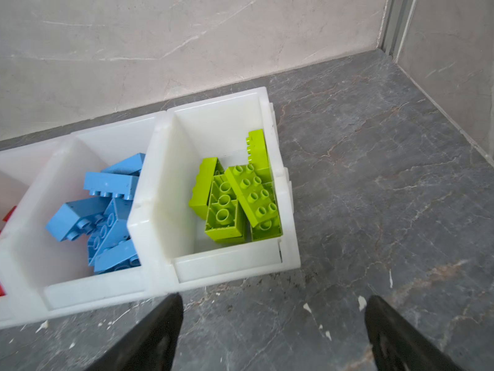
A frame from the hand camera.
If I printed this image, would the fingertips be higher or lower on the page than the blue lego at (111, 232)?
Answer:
lower
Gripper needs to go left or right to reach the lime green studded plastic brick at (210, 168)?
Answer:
left
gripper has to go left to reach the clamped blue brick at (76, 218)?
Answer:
yes
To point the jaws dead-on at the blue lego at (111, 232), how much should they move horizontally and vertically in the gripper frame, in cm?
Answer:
15.7 cm left / 4.2 cm down
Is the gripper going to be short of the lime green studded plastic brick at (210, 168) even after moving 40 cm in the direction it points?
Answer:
no
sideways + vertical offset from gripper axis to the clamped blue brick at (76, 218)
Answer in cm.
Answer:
18.0 cm left / 2.3 cm down
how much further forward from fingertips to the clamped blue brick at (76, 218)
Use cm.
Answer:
9.7 cm
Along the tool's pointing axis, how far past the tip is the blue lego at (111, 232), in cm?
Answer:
10.2 cm
